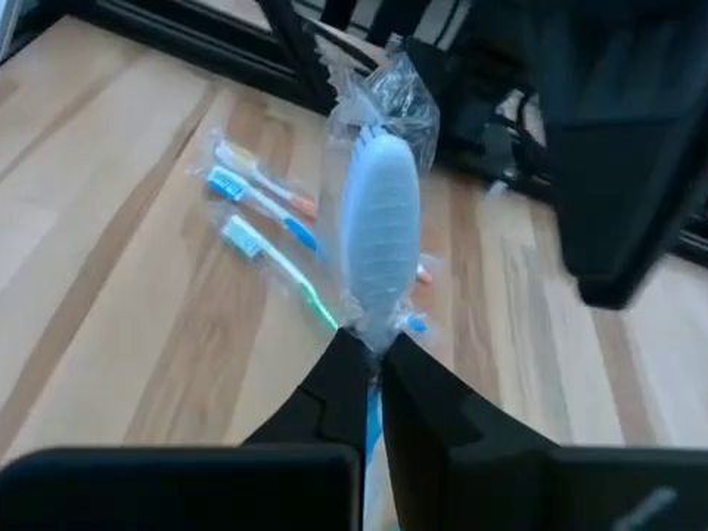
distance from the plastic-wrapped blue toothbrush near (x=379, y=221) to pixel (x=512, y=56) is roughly 35cm
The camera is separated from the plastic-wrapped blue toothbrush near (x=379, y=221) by 9cm.
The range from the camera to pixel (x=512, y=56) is 39cm.
